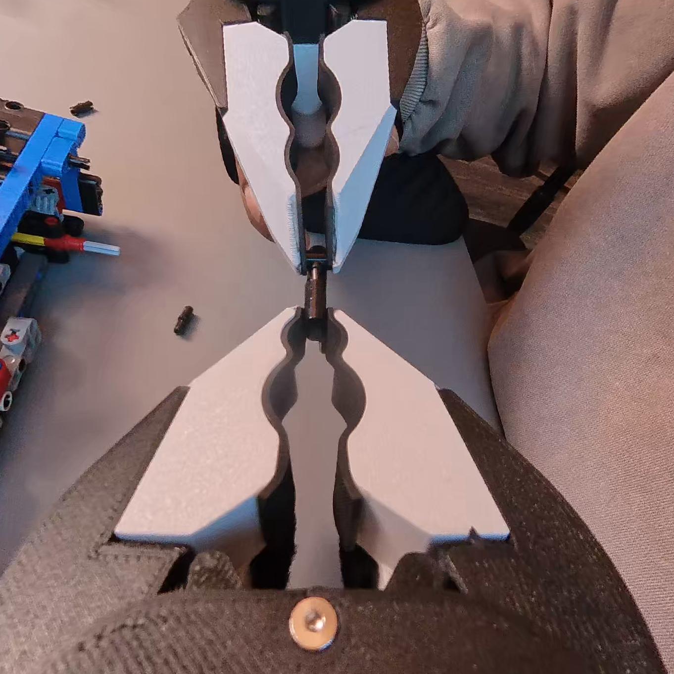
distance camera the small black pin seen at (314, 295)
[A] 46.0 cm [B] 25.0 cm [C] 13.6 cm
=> [C]
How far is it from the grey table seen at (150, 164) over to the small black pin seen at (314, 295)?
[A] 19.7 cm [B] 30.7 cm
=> [A]
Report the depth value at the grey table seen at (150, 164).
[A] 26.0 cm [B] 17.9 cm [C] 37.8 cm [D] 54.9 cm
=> [A]
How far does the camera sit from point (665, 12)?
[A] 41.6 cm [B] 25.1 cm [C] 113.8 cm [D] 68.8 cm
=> [B]
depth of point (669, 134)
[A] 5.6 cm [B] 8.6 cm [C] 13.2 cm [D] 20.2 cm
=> [D]
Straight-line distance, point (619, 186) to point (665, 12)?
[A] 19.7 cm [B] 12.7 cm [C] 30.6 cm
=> [B]
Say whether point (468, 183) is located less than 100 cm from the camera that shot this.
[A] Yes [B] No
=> [B]
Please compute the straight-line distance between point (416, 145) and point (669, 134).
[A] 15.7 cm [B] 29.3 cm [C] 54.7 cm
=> [A]
